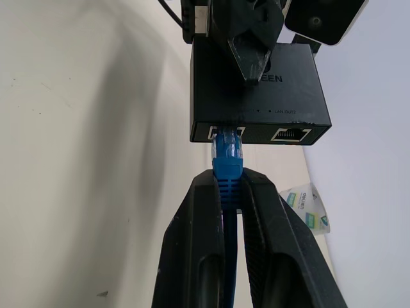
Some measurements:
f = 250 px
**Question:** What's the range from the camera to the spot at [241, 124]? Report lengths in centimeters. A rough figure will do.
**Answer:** 10 centimeters.

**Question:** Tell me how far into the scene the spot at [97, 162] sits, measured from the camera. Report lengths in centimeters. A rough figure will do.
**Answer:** 16 centimeters.

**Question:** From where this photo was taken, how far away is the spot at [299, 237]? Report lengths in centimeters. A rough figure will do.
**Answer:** 6 centimeters.

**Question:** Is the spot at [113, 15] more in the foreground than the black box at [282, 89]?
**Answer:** No.

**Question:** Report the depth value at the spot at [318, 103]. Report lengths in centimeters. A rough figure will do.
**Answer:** 11 centimeters.

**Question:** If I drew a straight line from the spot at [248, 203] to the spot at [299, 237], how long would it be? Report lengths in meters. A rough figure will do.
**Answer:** 0.02 meters.

